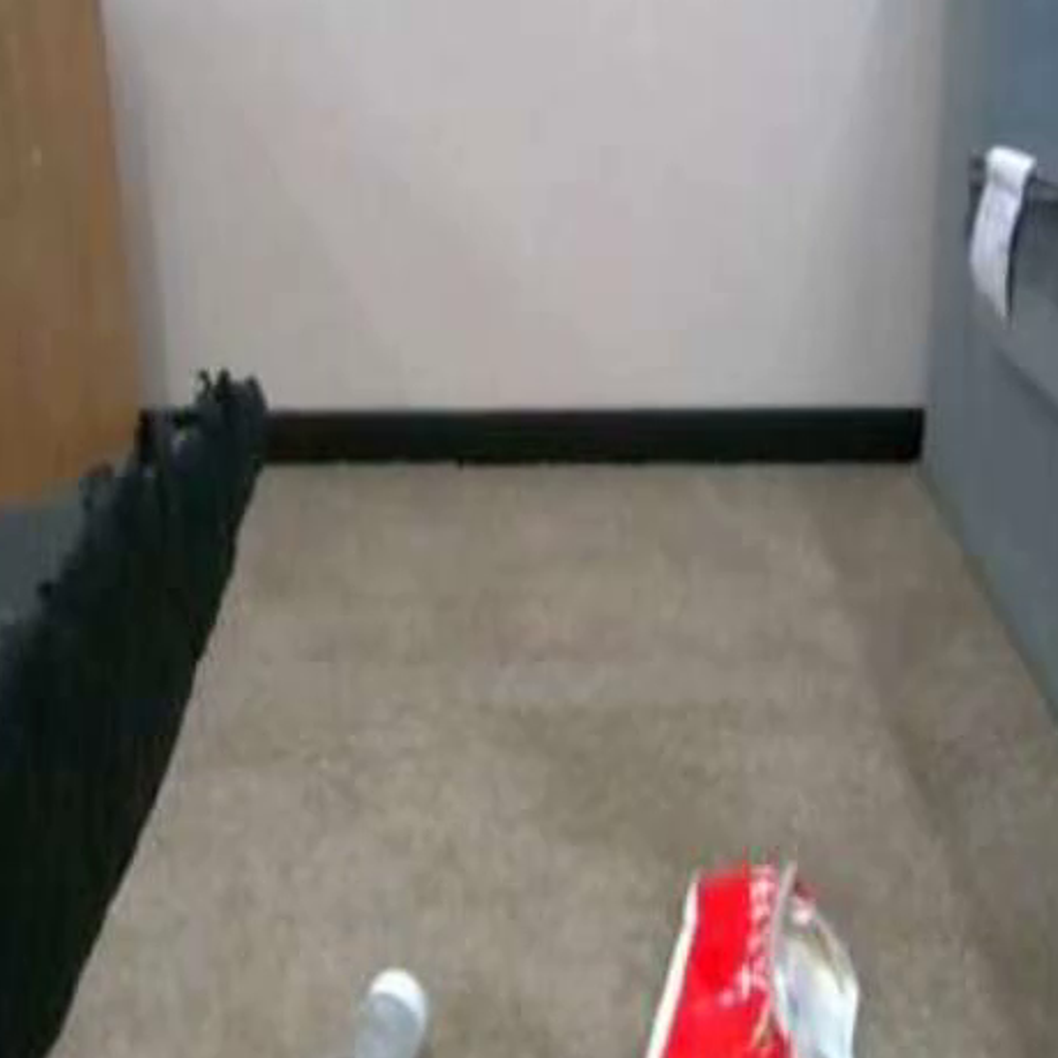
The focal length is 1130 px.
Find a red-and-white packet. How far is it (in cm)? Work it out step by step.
Location: (745, 1033)
Opposite edges: (658, 1004), (859, 1009)
Apparent size = √((859 − 658)² + (1009 − 1004)²) = 201 px
Actual size ≈ 10.6 cm
Depth = focal length × actual size ÷ apparent size = 1130 × 10.6 ÷ 201 = 59.6 cm
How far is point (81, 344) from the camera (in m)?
1.007
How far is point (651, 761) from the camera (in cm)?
79.3
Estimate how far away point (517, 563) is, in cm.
104.6
